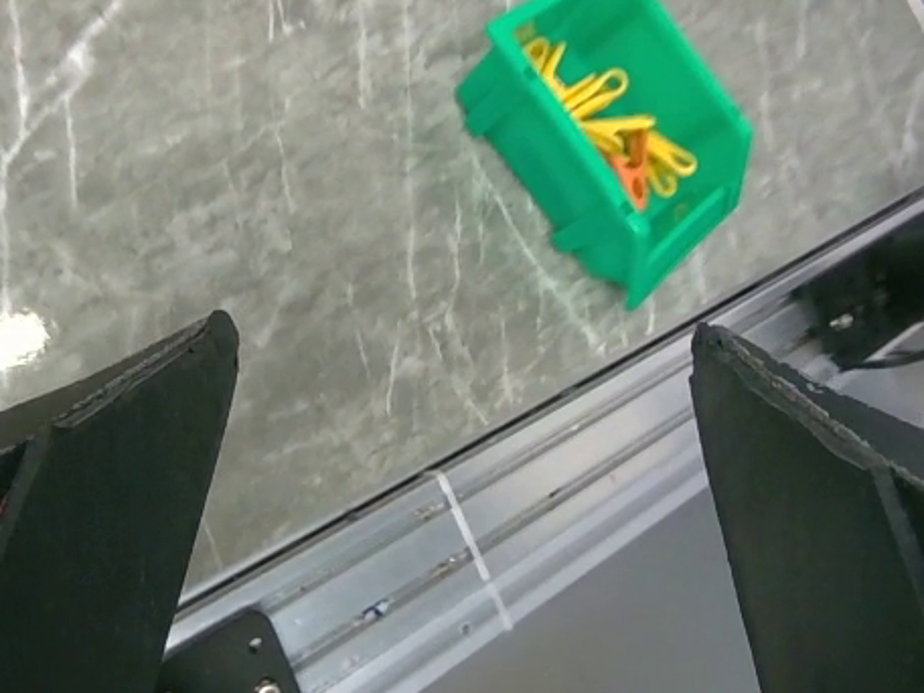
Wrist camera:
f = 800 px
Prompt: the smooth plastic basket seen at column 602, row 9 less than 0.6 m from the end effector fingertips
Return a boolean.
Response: True

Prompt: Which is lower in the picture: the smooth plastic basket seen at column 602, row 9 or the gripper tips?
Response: The gripper tips

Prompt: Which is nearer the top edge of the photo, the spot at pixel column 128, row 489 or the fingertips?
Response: The fingertips

